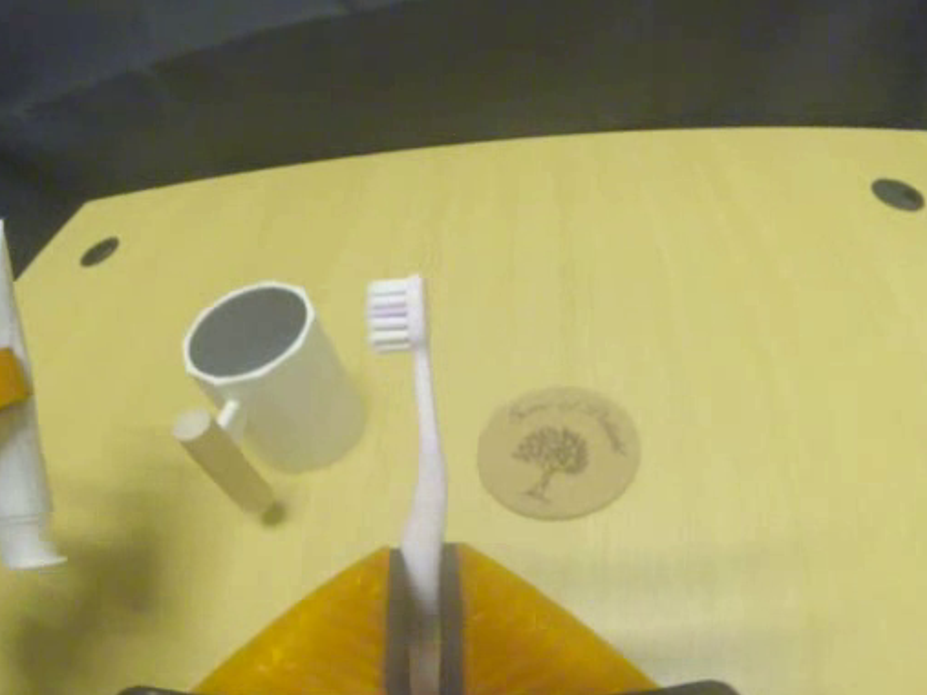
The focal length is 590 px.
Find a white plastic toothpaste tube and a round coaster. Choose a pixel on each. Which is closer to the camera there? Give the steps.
White plastic toothpaste tube: at (0, 436), depth ≈ 19.5 cm
Round coaster: at (560, 436), depth ≈ 31.7 cm
Comparison: 19.5 < 31.7
Closer: white plastic toothpaste tube
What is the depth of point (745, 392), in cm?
31.5
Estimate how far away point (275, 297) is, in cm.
33.2
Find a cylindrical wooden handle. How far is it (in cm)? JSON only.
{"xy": [203, 436], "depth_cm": 24.0}
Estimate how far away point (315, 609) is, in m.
0.109
